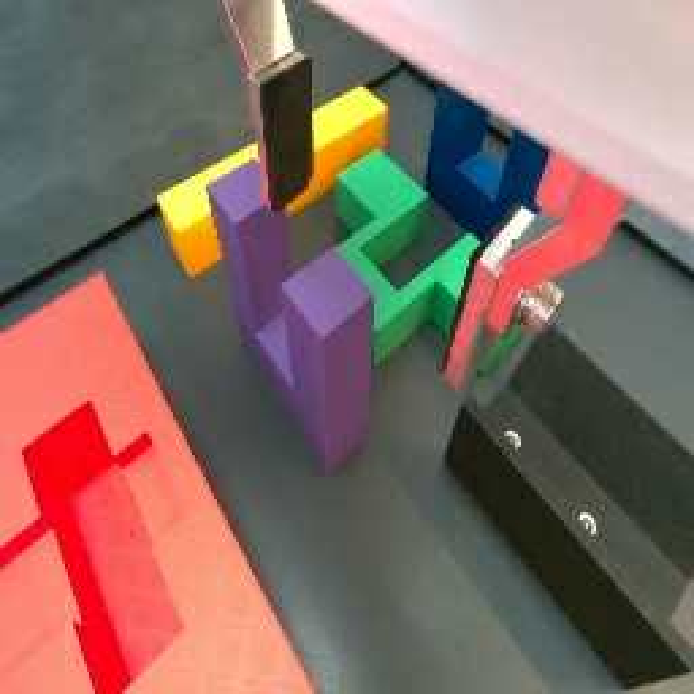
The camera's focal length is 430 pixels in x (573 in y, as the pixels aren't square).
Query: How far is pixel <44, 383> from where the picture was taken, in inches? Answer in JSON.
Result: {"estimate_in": 8.6}
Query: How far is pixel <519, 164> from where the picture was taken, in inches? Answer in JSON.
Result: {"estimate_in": 11.2}
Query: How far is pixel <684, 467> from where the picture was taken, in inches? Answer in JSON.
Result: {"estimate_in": 8.6}
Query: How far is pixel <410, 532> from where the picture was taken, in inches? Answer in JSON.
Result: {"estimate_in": 9.4}
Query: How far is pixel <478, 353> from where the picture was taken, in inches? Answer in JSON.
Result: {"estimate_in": 5.2}
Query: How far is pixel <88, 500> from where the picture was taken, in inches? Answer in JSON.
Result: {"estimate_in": 9.3}
